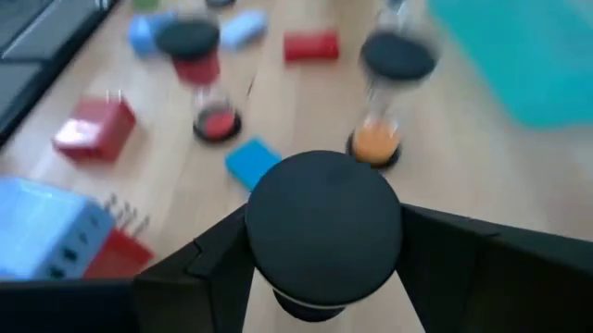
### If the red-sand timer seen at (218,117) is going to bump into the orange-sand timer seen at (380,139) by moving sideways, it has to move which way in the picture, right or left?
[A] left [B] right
B

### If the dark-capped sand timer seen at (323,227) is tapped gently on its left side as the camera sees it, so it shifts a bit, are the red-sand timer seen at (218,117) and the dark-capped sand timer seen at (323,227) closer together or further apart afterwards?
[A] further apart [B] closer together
A

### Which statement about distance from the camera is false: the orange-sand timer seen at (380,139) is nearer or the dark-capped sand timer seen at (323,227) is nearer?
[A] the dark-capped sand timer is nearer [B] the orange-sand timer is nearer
B

